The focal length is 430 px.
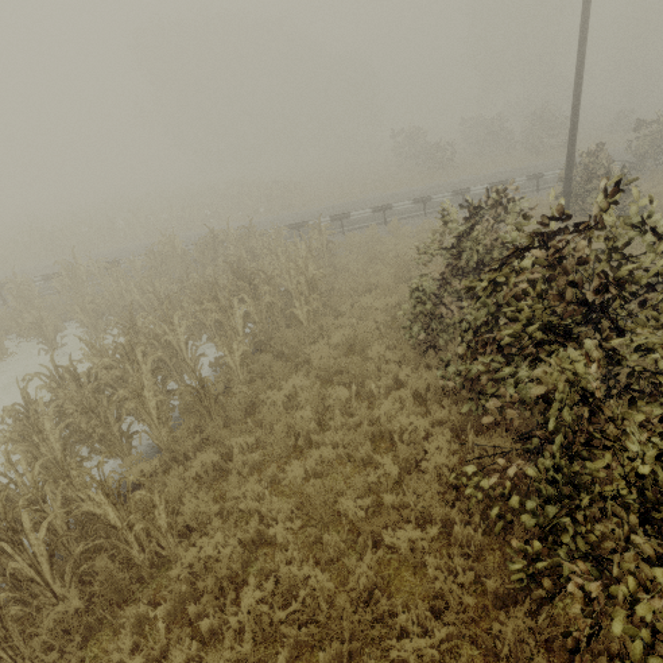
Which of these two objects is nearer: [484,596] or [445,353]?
[484,596]

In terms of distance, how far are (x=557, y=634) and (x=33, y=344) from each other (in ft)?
55.8

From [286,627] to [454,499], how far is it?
8.27 feet

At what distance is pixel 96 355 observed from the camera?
10.2 m

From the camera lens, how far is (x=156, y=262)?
55.7ft

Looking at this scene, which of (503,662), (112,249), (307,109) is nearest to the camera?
(503,662)

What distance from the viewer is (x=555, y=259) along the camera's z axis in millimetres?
4586

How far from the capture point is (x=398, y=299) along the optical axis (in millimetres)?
11126

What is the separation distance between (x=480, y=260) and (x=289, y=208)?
911 inches

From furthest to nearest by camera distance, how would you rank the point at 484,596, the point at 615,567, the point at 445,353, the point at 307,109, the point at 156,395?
the point at 307,109
the point at 445,353
the point at 156,395
the point at 484,596
the point at 615,567

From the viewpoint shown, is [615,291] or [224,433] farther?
[224,433]

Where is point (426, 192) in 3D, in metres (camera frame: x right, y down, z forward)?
(5.62, -8.16, 24.65)

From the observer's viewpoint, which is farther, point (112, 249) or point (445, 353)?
point (112, 249)

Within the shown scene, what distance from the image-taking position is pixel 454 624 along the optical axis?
14.8 ft

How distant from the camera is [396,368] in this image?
849 centimetres

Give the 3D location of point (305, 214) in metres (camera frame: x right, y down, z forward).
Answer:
(-1.40, -6.63, 24.59)
